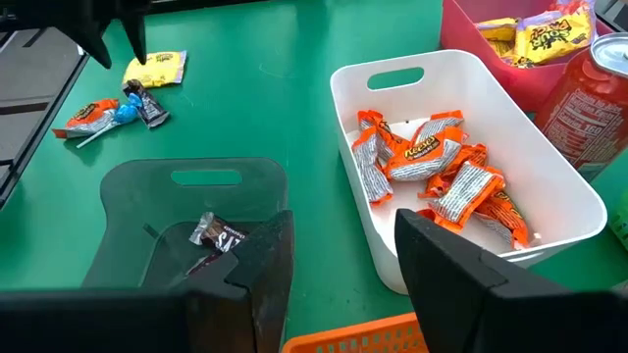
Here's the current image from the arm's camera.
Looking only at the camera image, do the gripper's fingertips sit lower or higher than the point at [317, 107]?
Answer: Lower
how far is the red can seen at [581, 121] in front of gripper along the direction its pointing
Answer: About 13.0 centimetres
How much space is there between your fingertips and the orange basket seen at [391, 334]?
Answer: About 11.6 centimetres
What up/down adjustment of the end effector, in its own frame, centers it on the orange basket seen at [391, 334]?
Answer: Down: 10.0 centimetres
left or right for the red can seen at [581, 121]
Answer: Right
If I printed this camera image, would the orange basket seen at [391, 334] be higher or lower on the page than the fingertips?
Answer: Lower
